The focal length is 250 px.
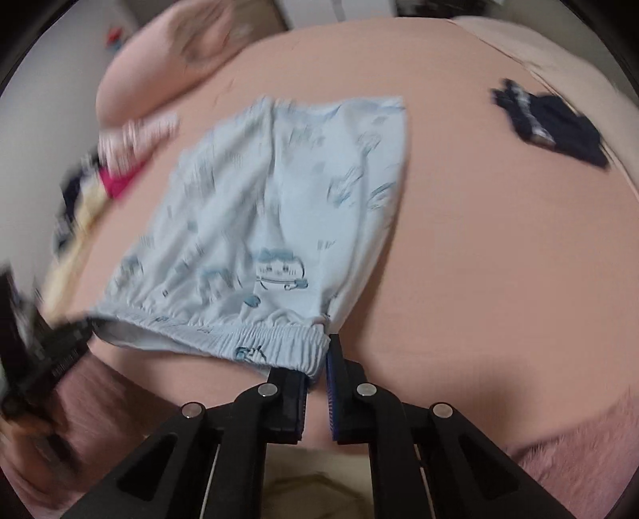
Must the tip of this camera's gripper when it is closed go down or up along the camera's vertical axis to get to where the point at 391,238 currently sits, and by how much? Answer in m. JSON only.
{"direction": "up", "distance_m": 0.066}

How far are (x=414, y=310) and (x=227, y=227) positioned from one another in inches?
6.96

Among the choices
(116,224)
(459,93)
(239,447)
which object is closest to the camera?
(239,447)

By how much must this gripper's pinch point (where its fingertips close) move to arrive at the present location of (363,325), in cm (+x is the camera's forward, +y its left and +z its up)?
(4.5, -3.2, 0.0)

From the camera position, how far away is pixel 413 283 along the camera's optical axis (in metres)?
0.176

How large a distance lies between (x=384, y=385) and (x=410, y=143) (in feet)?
0.806

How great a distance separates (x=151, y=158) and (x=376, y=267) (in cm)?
54.2

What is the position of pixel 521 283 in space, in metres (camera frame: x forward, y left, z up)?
(0.149, -0.167, -0.007)

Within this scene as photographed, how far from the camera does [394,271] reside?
18.4 centimetres

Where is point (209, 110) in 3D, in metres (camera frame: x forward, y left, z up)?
(0.437, 0.248, 0.379)

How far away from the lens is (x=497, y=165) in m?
0.196

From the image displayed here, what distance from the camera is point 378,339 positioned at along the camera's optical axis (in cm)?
16.7

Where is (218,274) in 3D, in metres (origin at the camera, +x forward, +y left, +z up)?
(0.199, 0.084, -0.001)

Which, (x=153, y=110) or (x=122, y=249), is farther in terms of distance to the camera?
(x=153, y=110)

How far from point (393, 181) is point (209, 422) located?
21.7 centimetres

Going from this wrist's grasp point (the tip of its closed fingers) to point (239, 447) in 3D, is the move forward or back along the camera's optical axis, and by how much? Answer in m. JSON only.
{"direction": "back", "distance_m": 0.076}

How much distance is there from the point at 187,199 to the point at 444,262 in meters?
0.269

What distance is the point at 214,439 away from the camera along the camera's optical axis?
0.209 feet

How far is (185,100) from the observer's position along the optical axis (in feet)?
1.891

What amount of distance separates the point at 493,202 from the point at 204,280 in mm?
276

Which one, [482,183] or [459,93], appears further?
[459,93]

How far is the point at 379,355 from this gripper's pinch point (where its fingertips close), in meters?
0.057

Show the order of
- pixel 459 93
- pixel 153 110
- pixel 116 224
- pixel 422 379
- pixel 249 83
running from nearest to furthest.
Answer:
pixel 422 379
pixel 459 93
pixel 116 224
pixel 249 83
pixel 153 110

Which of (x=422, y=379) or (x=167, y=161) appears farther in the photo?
(x=167, y=161)

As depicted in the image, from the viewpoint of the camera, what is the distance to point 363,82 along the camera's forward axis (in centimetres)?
32.2

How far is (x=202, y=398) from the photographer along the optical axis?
18.3 cm

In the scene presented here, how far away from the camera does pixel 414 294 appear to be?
173 millimetres
